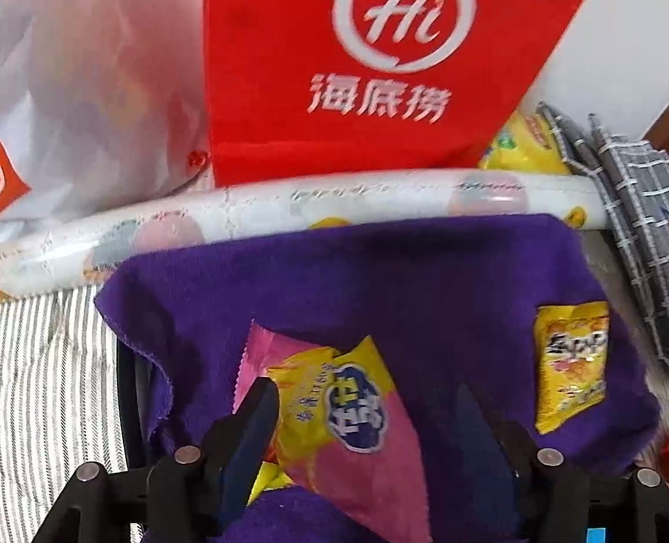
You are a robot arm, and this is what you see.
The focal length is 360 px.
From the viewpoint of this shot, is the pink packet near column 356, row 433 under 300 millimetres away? yep
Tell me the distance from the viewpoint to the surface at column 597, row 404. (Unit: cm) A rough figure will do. 20 centimetres
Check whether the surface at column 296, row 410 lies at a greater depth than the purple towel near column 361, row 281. nope
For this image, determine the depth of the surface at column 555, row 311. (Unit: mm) 214 millimetres
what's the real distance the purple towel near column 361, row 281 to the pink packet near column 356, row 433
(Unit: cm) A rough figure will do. 12 centimetres
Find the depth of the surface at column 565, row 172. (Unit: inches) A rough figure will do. 13 inches
